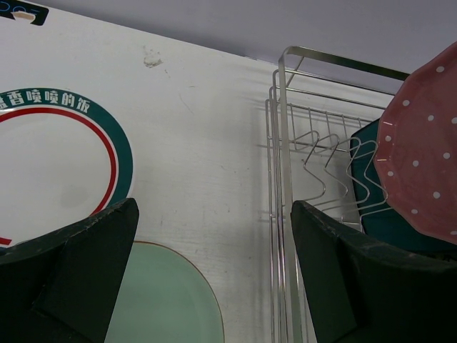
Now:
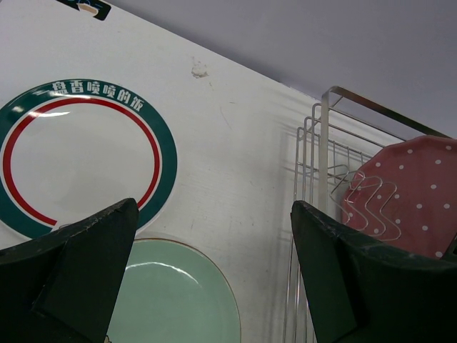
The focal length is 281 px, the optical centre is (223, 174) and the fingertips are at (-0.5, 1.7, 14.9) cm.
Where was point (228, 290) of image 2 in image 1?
[205, 285]
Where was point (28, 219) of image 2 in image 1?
out of view
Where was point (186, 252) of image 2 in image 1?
[156, 252]
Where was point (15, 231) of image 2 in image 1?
out of view
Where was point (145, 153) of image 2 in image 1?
[99, 155]
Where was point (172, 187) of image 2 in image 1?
[129, 186]
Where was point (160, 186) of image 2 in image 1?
[118, 187]
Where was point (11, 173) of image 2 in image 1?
out of view
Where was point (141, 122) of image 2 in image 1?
[90, 123]
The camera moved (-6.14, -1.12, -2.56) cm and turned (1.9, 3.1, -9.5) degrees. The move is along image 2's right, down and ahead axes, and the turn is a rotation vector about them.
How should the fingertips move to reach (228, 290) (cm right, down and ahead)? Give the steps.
Match in image 1: (205, 285)
Lens distortion: small
Corrected for the turn = (205, 285) rotated by (-1.9, -3.1, 9.5) degrees = (170, 291)
Shift in x = 170 - 228 = -58 px
Pixels from centre = 170 - 223 = -53 px
Depth = (focal length · move right - pixels from centre · move ahead) / shift = (281 · (-6.14) - (-53) · (-2.56)) / (-58) = (-1725.34 - 135.68) / (-58) = -1861.02 / (-58) = 32.1 cm
Right of the camera = (x - centre x) · depth / focal length = (228 - 223) · 32.1 / 281 = 0.6 cm
Down from the camera = (y - centre y) · depth / focal length = (290 - 174) · 32.1 / 281 = 13.3 cm
From the fingertips = (right, down, depth) - fingertips = (0.6, 13.3, 32.1) - (-0.5, 1.7, 14.9) = (1.1, 11.6, 17.2) cm
Between the fingers? no
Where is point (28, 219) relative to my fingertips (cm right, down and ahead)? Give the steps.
Match in image 1: out of view, so can't triangulate
Depth ≈ 27.7 cm
Right of the camera ≈ -19.5 cm
Down from the camera ≈ 4.6 cm
From the fingertips = (right, down, depth) - fingertips = (-19.5, 4.6, 27.7) - (-0.5, 1.7, 14.9) = (-19.0, 2.9, 12.8) cm
Between the fingers? no
